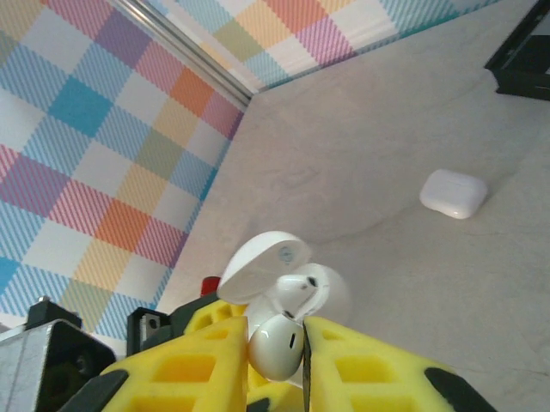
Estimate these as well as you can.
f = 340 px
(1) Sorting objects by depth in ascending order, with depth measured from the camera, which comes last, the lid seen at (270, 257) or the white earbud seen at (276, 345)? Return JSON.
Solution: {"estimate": "the lid"}
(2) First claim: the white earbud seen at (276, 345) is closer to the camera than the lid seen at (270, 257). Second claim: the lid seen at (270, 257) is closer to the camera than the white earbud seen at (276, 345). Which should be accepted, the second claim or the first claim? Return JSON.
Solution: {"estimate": "the first claim"}
